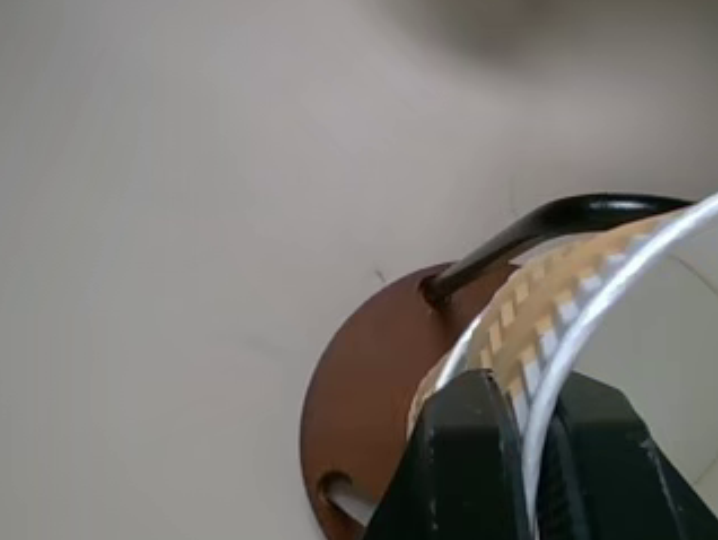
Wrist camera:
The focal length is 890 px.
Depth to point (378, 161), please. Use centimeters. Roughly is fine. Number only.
29
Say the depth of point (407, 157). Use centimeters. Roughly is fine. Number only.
29
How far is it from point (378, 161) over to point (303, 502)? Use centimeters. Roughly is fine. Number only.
11
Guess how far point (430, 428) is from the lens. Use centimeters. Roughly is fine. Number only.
8
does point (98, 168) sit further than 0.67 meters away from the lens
no
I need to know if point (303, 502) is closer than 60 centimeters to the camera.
yes
